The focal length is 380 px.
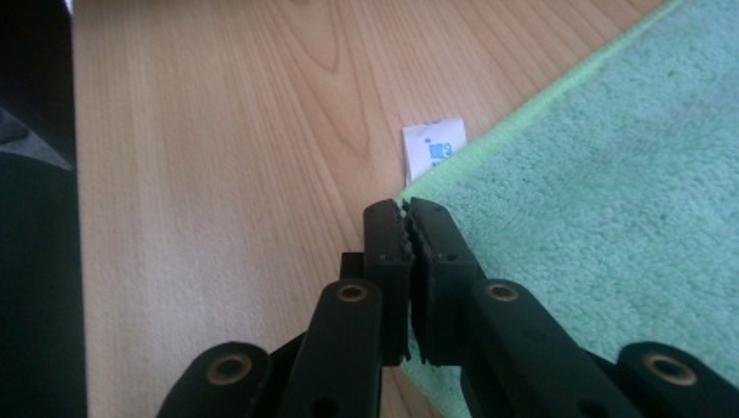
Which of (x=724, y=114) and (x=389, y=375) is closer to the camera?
(x=389, y=375)

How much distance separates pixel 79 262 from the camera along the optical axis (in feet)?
0.42

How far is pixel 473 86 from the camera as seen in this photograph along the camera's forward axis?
136 millimetres

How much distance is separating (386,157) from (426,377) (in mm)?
70

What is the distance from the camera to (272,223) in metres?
0.12

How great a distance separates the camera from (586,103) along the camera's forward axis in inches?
5.09

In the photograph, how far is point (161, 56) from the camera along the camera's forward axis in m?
0.15

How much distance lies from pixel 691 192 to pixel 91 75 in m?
0.21

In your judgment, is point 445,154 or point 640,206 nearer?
point 640,206

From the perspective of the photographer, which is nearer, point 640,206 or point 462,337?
point 462,337

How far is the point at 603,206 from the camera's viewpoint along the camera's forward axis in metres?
0.10

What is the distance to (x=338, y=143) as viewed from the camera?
0.13 meters

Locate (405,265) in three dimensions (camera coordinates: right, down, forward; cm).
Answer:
(0.7, 1.1, 7.4)

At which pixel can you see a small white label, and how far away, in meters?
(433, 148), 0.128 meters

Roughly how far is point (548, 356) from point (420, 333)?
1.13 inches

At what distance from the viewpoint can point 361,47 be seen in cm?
14.7

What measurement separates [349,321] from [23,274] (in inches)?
5.23

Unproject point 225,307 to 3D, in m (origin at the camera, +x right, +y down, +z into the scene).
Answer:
(-0.043, 0.030, 0.113)
